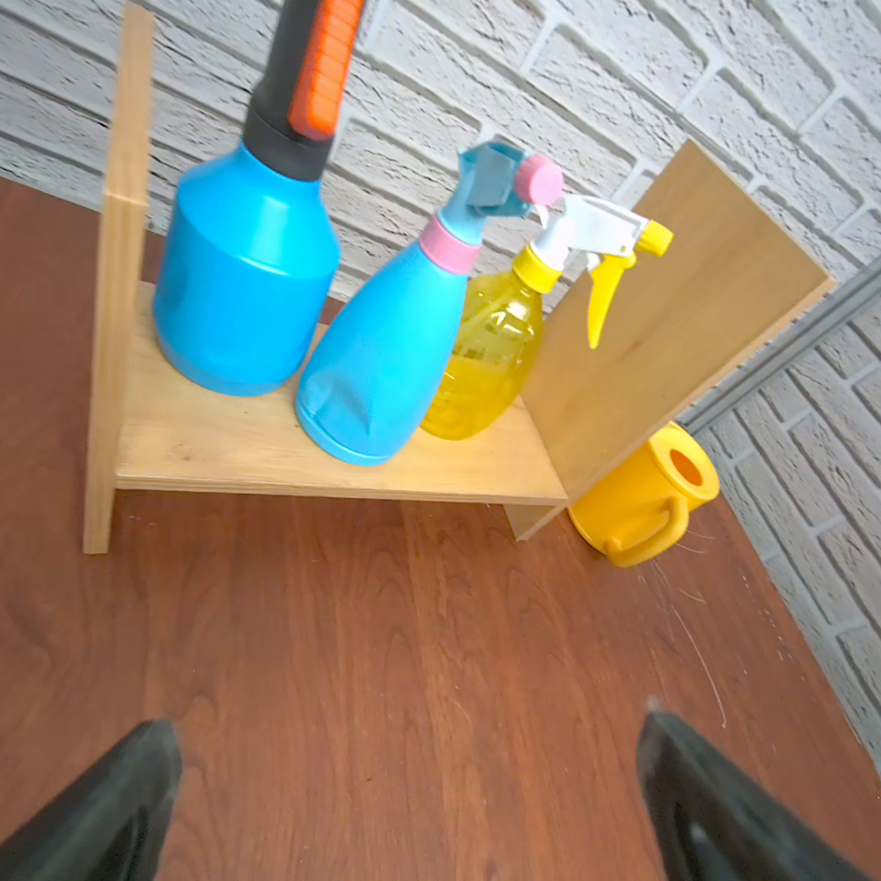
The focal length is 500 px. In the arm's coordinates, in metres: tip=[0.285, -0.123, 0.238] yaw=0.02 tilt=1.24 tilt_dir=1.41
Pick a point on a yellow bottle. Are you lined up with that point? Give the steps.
Yellow bottle: pixel (499, 332)
Going straight down, the gripper lands at: (199, 852)
Offset right in the picture ≈ 0.095 m
Offset up in the picture ≈ 0.255 m
Picture right, in the arm's axes = (cos(yaw), sin(yaw)) = (cos(0.02), sin(0.02)) = (1.000, 0.020)
Picture up, in the arm's axes = (-sin(yaw), cos(yaw)) = (-0.020, 1.000)
Move = offset right · picture right + offset up · picture up = 0.095 · (1.000, 0.020) + 0.255 · (-0.020, 1.000) = (0.090, 0.257) m
Target = tip + move = (0.285, -0.123) + (0.090, 0.257) = (0.375, 0.134) m
Distance to move = √(0.090² + 0.257²) = 0.272 m
Lined up (within 0.02 m)? 0.272 ≥ 0.02, so no
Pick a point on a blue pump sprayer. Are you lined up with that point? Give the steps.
Blue pump sprayer: pixel (372, 374)
Going straight down, the gripper lands at: (199, 852)
Offset right in the picture ≈ 0.016 m
Offset up in the picture ≈ 0.196 m
Picture right, in the arm's axes = (cos(yaw), sin(yaw)) = (cos(0.02), sin(0.02)) = (1.000, 0.020)
Picture up, in the arm's axes = (-sin(yaw), cos(yaw)) = (-0.020, 1.000)
Move = offset right · picture right + offset up · picture up = 0.016 · (1.000, 0.020) + 0.196 · (-0.020, 1.000) = (0.012, 0.196) m
Target = tip + move = (0.285, -0.123) + (0.012, 0.196) = (0.297, 0.073) m
Distance to move = √(0.012² + 0.196²) = 0.196 m
Lined up (within 0.02 m)? 0.196 ≥ 0.02, so no
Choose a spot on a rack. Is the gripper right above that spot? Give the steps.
Rack: pixel (710, 301)
Going straight down, the gripper lands at: (199, 852)
Offset right in the picture ≈ 0.220 m
Offset up in the picture ≈ 0.274 m
Picture right, in the arm's axes = (cos(yaw), sin(yaw)) = (cos(0.02), sin(0.02)) = (1.000, 0.020)
Picture up, in the arm's axes = (-sin(yaw), cos(yaw)) = (-0.020, 1.000)
Move = offset right · picture right + offset up · picture up = 0.220 · (1.000, 0.020) + 0.274 · (-0.020, 1.000) = (0.215, 0.278) m
Target = tip + move = (0.285, -0.123) + (0.215, 0.278) = (0.500, 0.155) m
Distance to move = √(0.215² + 0.278²) = 0.351 m
Lined up (within 0.02 m)? 0.351 ≥ 0.02, so no
